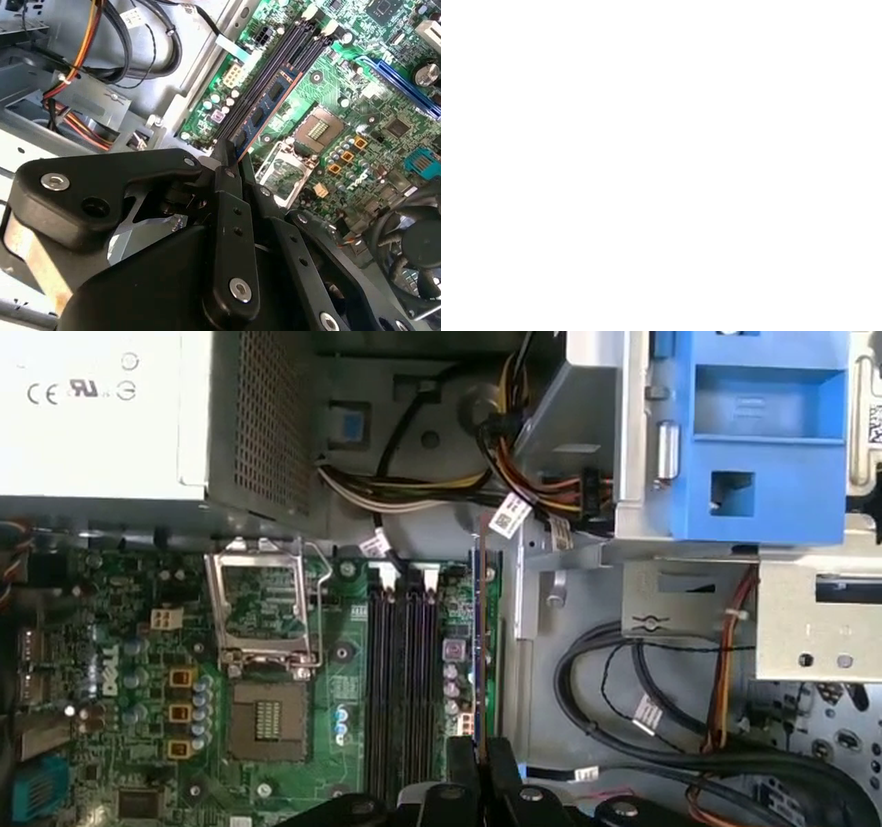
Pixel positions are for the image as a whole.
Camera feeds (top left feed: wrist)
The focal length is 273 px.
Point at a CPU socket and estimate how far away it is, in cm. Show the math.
Position in the image: (314, 132)
Edges: (306, 145), (332, 114)
Size in the image = sqrt((332 - 306)**2 + (145 - 114)**2) = 40 px
Actual size ~ 3.9 cm
Depth = focal length * actual size / size in the image = 273 * 3.9 / 40 = 26.6 cm
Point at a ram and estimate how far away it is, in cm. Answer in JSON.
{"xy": [265, 110], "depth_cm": 14.6}
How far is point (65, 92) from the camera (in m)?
0.216
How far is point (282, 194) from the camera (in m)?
0.310
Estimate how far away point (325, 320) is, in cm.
6.3
